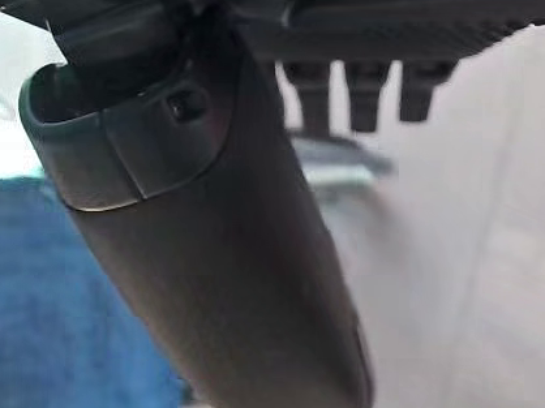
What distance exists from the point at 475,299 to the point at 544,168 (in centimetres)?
19.3

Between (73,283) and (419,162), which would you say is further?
(419,162)

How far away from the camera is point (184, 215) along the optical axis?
62 millimetres

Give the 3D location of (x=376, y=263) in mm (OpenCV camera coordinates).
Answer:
(167, 97, 627)

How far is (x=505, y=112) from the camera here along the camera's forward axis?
478 mm

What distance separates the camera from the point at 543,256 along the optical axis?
0.454 metres

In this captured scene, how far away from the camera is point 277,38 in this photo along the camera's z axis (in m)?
0.070

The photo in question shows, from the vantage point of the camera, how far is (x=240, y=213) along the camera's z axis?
0.064m

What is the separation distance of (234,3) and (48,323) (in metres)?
0.458

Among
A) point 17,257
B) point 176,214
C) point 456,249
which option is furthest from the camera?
point 456,249

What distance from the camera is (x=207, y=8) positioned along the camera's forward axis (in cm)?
6.1

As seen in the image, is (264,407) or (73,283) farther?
(73,283)

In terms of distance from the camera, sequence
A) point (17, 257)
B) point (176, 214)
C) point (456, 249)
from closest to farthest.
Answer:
point (176, 214) → point (17, 257) → point (456, 249)

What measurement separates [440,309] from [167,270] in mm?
564

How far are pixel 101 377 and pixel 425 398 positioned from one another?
43.2 centimetres

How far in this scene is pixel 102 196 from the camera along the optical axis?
0.062 m

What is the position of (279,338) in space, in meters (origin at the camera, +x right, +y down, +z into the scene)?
(0.001, 0.025, 0.075)

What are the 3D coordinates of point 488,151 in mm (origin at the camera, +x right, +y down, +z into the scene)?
(288, -70, 496)

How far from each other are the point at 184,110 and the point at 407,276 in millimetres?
585

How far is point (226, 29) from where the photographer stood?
63 millimetres

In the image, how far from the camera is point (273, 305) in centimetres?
7.2
